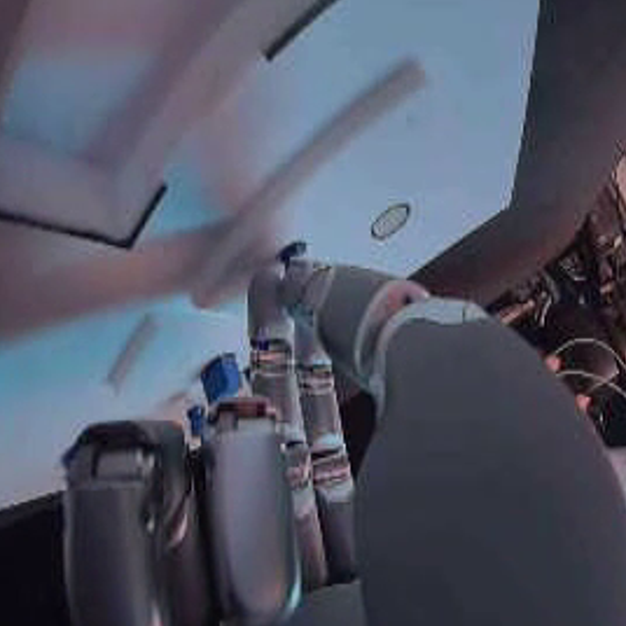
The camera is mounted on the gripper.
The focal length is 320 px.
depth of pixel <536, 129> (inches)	6
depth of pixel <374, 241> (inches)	7
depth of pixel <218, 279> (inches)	5
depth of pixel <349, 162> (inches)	4
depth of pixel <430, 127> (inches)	5
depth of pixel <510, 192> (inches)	8
